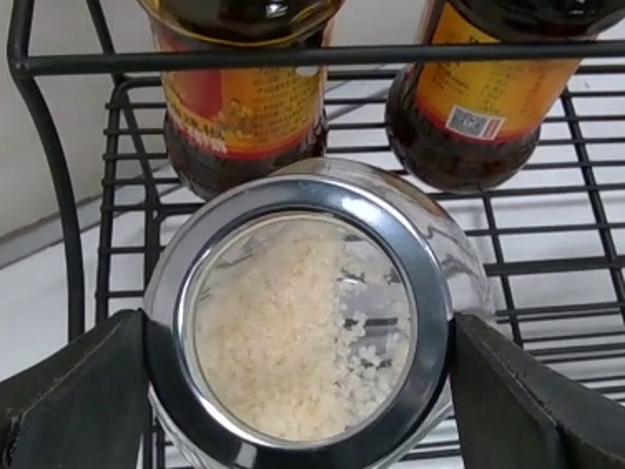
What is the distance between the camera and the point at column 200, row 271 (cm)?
About 13.3 cm.
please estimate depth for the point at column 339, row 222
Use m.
It's roughly 0.138 m from the lens.
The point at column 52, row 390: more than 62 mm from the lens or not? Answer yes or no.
Yes
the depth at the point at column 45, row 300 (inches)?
Its depth is about 15.5 in.
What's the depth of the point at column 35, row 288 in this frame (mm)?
Around 396 mm.
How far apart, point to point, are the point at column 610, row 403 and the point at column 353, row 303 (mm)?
roughly 59 mm
